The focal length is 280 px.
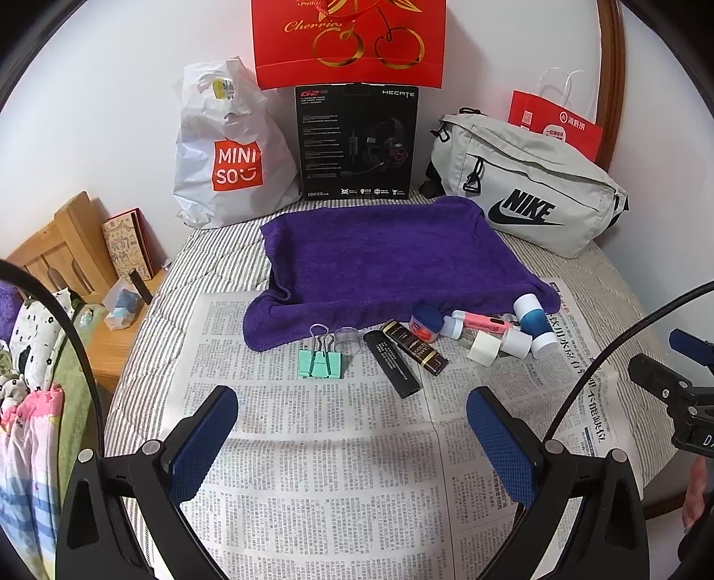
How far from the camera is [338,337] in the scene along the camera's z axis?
295 mm

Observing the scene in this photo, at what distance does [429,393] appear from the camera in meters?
0.25

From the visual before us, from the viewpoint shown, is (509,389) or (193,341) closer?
(509,389)

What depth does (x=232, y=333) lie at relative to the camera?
29.7 centimetres

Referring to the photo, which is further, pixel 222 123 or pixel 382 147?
pixel 382 147

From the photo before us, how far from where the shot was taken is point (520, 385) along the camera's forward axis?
24.4 centimetres

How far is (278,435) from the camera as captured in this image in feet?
0.73

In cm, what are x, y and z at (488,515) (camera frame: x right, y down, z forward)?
(11.5, 17.5, 16.2)

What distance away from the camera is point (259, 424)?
0.23 meters

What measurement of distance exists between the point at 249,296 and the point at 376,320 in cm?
16.6

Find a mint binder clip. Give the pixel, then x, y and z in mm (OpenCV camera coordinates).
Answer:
(320, 360), at (-31, 49, 260)

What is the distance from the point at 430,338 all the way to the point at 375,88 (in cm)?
40.5

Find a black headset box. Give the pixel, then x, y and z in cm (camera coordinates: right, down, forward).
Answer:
(357, 142), at (0.8, -29.6, 42.2)

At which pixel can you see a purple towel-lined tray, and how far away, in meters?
[383, 254], 0.383 meters

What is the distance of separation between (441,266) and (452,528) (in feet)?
1.05

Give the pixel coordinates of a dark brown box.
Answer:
(413, 347)

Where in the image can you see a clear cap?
[346,340]

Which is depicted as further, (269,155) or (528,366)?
(269,155)

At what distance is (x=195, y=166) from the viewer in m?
0.36

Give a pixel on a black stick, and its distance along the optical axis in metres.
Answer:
[392,364], 0.260 metres

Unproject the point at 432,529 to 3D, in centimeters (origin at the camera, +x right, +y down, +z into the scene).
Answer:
(6.4, 17.5, 16.0)

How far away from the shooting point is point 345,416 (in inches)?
9.21

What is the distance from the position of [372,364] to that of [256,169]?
0.34m
